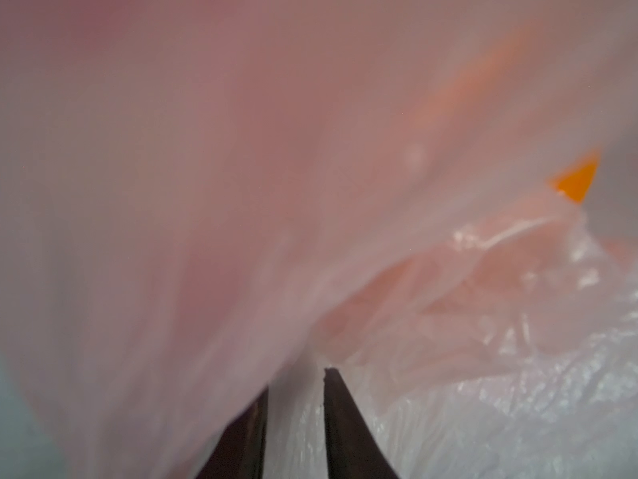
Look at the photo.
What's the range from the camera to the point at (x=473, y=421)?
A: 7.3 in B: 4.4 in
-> B
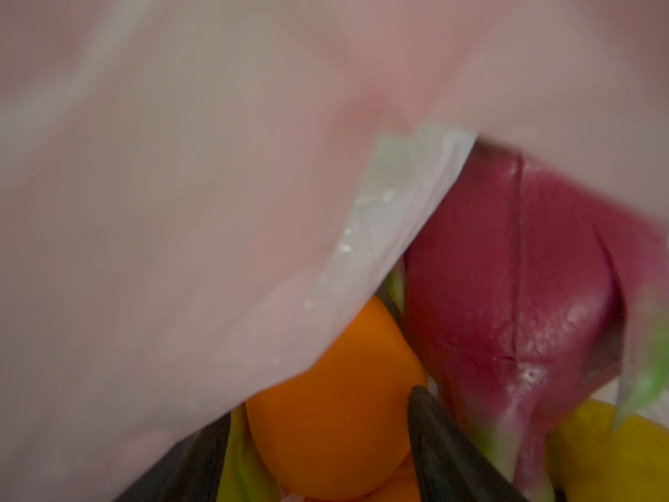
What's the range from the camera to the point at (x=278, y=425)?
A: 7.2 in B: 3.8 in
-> B
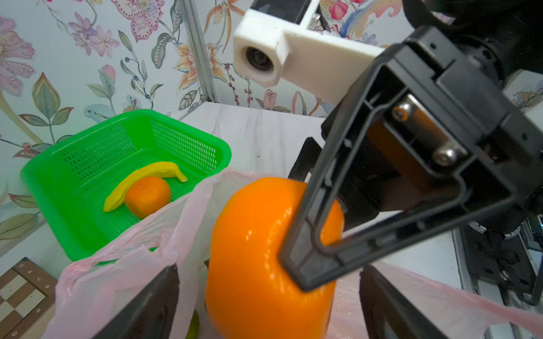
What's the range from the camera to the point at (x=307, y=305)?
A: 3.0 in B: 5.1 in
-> A
